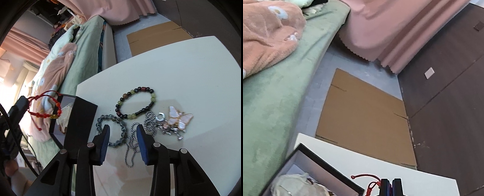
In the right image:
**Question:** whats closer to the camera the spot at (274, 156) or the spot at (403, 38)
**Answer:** The spot at (274, 156).

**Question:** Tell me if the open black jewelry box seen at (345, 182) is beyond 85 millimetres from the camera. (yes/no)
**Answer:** Yes.

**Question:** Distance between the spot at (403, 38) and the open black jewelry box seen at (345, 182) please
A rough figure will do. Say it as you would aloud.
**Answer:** One thousand four hundred ninety-five millimetres.

